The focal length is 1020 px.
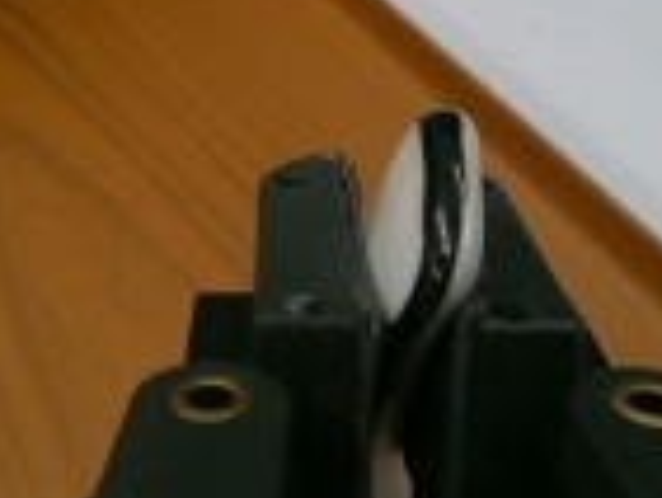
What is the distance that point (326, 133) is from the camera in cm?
28.8

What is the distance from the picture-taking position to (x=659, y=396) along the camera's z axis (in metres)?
0.071

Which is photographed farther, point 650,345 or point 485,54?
point 485,54

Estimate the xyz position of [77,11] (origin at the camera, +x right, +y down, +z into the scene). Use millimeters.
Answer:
(-84, -78, 328)

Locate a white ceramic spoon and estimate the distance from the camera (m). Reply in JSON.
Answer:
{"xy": [429, 213], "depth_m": 0.080}

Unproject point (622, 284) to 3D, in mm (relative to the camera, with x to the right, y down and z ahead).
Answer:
(70, 8, 254)

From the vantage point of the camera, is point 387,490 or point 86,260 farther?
point 86,260

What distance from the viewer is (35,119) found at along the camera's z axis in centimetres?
30.1

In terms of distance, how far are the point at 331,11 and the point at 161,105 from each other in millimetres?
62

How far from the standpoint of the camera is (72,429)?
24.4 centimetres

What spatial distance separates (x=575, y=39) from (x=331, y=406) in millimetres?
253

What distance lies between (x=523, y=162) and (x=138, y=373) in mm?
115

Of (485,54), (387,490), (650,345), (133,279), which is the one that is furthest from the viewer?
(485,54)

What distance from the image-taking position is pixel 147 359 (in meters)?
0.252

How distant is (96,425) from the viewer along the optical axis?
0.800ft

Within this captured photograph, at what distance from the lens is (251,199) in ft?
0.914

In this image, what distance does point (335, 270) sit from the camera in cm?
8.0
